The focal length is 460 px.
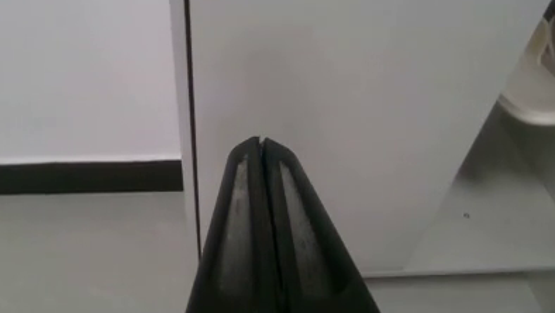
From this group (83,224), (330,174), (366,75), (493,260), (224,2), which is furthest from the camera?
(83,224)

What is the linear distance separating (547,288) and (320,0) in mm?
679

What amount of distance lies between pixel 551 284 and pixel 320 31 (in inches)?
25.48

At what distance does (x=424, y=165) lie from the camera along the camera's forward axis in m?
0.491

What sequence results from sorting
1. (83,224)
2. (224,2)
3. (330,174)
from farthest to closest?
(83,224) → (330,174) → (224,2)

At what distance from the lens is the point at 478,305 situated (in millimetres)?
790

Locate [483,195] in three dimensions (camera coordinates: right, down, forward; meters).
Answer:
(0.322, 0.062, 0.769)

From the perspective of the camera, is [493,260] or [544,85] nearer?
[544,85]

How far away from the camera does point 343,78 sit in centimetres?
39.6

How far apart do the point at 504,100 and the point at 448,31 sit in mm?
190

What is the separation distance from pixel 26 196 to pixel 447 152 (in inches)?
30.14

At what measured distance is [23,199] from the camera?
33.51 inches

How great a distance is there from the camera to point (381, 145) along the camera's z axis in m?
0.461

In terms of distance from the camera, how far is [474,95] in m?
0.434

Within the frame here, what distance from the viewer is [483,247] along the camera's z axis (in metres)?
0.701

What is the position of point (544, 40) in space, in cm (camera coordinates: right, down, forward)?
(31.0, -13.6, 58.4)

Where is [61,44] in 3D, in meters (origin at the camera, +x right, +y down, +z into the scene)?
(-0.330, -0.171, 0.674)

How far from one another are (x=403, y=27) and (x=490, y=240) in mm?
461

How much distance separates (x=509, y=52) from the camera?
1.332 feet

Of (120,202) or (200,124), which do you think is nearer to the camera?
(200,124)

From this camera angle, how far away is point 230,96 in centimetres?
38.7

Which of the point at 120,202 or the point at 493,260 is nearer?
the point at 493,260

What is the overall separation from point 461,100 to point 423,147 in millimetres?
59
